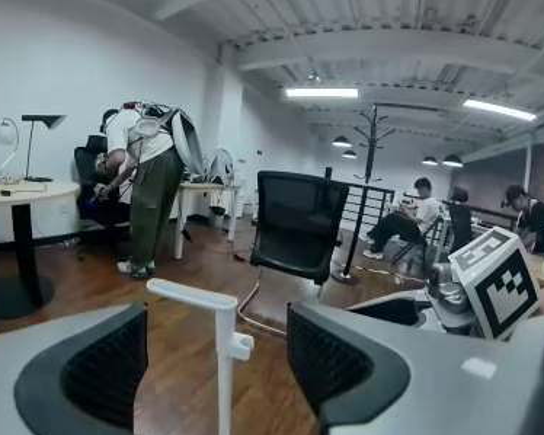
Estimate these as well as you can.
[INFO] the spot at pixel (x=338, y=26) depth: 228.4 cm.
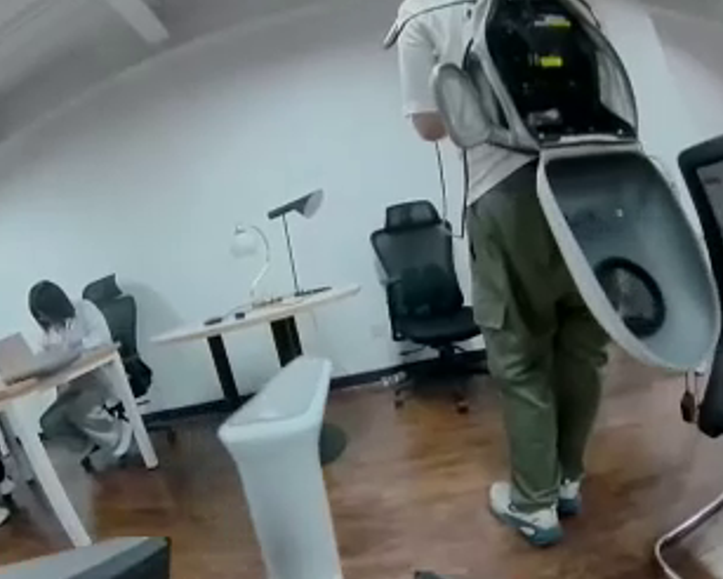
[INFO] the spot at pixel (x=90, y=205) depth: 211.0 cm.
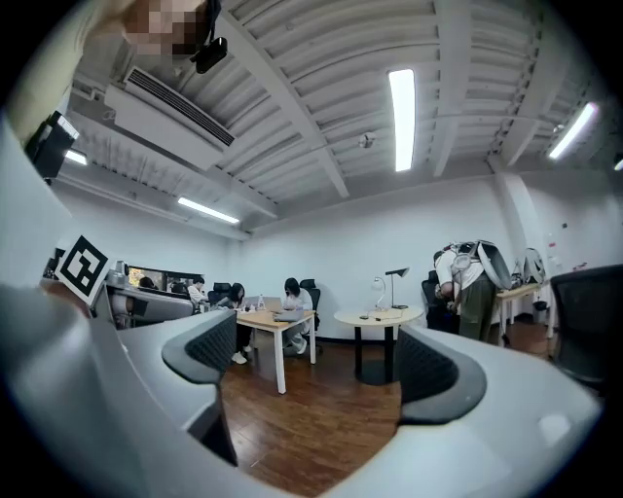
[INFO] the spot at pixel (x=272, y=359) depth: 175.2 cm.
